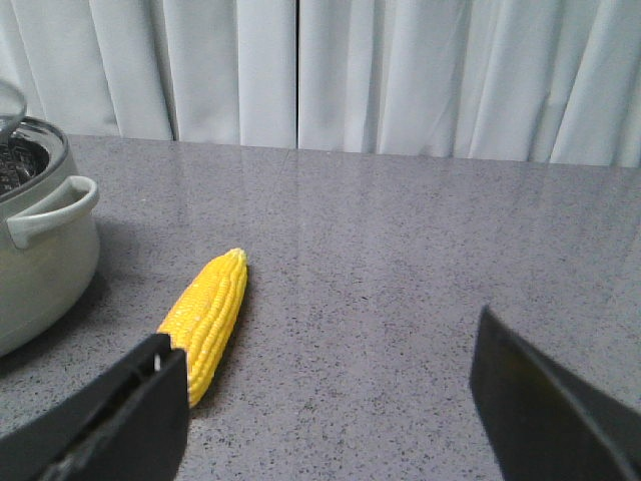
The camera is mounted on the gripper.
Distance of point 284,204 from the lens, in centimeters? 61.7 cm
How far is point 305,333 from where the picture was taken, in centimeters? 42.2 cm
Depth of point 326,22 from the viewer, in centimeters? 66.3 cm
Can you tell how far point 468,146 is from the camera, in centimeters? 75.1 cm
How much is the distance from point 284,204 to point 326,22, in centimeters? 25.5 cm
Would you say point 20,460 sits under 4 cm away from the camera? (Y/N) N
